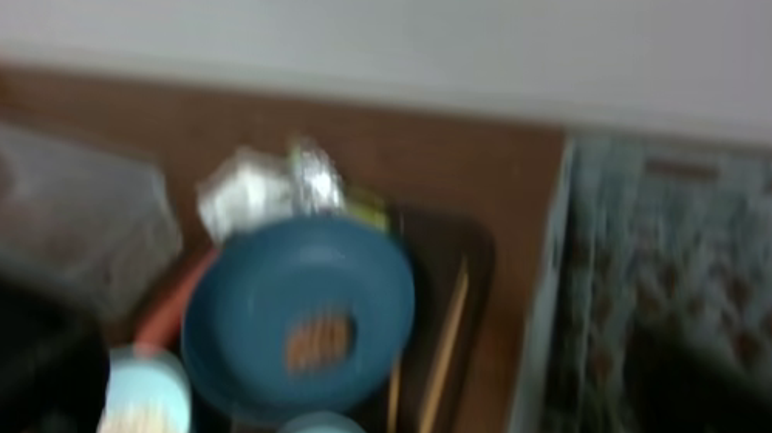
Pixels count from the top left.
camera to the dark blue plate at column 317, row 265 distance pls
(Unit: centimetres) 50.3 centimetres
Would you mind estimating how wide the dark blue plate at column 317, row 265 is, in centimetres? 19.7 centimetres
